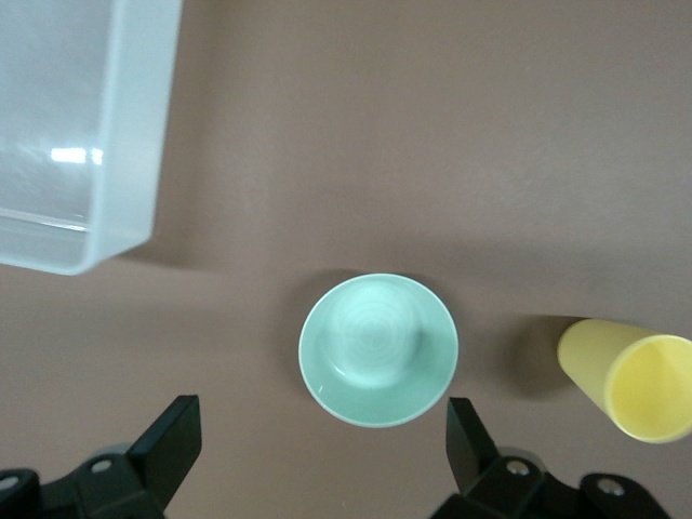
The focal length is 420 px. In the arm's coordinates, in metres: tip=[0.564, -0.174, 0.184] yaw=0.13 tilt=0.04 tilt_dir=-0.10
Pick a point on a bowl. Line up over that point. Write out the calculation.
Bowl: at (378, 348)
Going straight down, the gripper lands at: (328, 318)
Gap right in the picture: about 0.043 m
Gap up in the picture: about -0.029 m
Picture right, in the arm's axes = (cos(yaw), sin(yaw)) = (cos(0.13), sin(0.13)) = (0.992, 0.130)
Picture up, in the arm's axes = (-sin(yaw), cos(yaw)) = (-0.130, 0.992)
Move = gap right * picture right + gap up * picture up = 0.043 * (0.992, 0.130) + (-0.029) * (-0.130, 0.992) = (0.046, -0.023) m
New position = tip + move = (0.564, -0.174) + (0.046, -0.023) = (0.610, -0.197) m
Distance to move = sqrt(0.046^2 + (-0.023)^2) = 0.051 m
Lined up before the move (within 0.02 m)? 0.051 >= 0.02, so no
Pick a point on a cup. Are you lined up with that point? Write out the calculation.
Cup: at (638, 381)
Going straight down, the gripper lands at: (328, 318)
Gap right in the picture: about 0.246 m
Gap up in the picture: about -0.052 m
Picture right, in the arm's axes = (cos(yaw), sin(yaw)) = (cos(0.13), sin(0.13)) = (0.992, 0.130)
Picture up, in the arm's axes = (-sin(yaw), cos(yaw)) = (-0.130, 0.992)
Move = gap right * picture right + gap up * picture up = 0.246 * (0.992, 0.130) + (-0.052) * (-0.130, 0.992) = (0.251, -0.020) m
New position = tip + move = (0.564, -0.174) + (0.251, -0.020) = (0.815, -0.194) m
Distance to move = sqrt(0.251^2 + (-0.020)^2) = 0.252 m
Lined up (within 0.02 m)? 0.252 >= 0.02, so no
